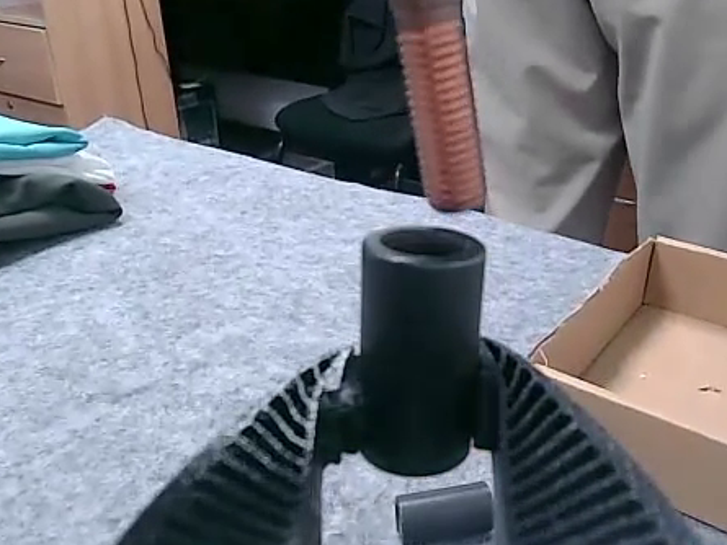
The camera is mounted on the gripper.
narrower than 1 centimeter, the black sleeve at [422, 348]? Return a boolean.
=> False
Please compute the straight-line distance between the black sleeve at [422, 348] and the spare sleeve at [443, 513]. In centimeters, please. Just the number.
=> 15.8
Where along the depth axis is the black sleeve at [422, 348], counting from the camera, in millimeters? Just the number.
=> 120
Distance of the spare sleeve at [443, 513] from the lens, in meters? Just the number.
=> 0.260
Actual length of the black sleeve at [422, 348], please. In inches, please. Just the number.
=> 1.7
